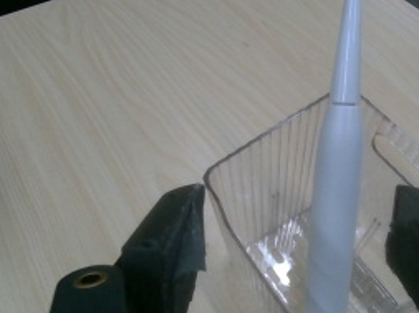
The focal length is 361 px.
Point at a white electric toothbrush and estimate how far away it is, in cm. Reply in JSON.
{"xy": [336, 211], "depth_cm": 16.9}
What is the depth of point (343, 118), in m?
0.163
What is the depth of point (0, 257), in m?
0.252
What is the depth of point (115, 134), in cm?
30.9
